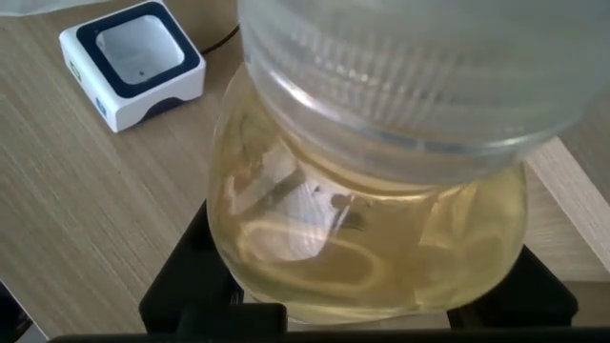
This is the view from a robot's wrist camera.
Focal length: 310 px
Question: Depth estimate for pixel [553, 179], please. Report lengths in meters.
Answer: 0.20 m

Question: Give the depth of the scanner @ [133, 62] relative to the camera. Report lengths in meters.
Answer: 0.30 m

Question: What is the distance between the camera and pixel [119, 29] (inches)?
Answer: 12 in

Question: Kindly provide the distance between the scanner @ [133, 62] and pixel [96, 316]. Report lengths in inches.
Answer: 10 in

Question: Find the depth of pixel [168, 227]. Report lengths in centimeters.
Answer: 33 cm

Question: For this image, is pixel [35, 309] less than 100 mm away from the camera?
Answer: No

